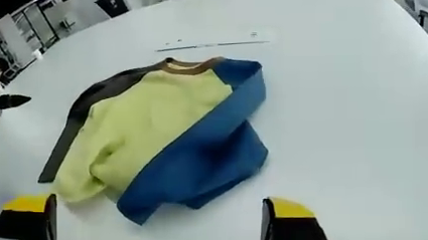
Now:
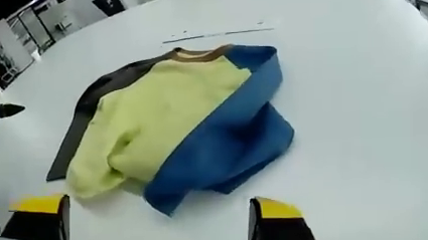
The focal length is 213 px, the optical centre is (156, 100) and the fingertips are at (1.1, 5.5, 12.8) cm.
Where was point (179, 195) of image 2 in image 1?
[150, 208]
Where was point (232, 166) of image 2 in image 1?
[202, 183]
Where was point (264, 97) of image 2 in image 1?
[243, 115]
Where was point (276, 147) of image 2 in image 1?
[247, 166]
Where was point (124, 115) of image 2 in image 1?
[110, 126]
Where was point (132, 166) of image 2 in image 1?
[112, 176]
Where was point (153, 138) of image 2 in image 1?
[136, 149]
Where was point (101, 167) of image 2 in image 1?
[83, 175]
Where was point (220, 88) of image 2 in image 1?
[200, 104]
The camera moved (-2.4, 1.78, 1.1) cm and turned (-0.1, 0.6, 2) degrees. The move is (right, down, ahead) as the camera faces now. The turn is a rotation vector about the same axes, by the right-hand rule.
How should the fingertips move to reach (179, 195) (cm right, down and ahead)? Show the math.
Same point in image 1: (150, 208)
Lens distortion: too large to triangulate
Depth: about 18.0 cm
Right of the camera: about 2.1 cm
Down from the camera: about 8.7 cm
Offset = (right, down, depth) - fingertips = (2.1, 8.7, 18.0) - (1.1, 5.5, 12.8) = (1.0, 3.2, 5.2) cm
Between the fingers? no
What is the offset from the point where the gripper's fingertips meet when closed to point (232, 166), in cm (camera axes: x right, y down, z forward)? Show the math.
Same point in image 1: (202, 183)
Lens distortion: small
Without the rotation = (202, 183) rotated by (0.1, -0.6, -2) degrees = (202, 181)
Disparity in x = 202 - 232 = -30 px
Pixels from centre = 202 - 156 = 46 px
Depth = (focal length * move right - pixels from centre * move ahead) / disparity = (213 * (-2.4) - 46 * 1.1) / (-30) = (-511.2 - 50.6) / (-30) = -561.8 / (-30) = 18.7 cm
Right of the camera: about 7.2 cm
Down from the camera: about 6.3 cm
Offset = (right, down, depth) - fingertips = (7.2, 6.3, 18.7) - (1.1, 5.5, 12.8) = (6.1, 0.8, 5.9) cm
Between the fingers? no
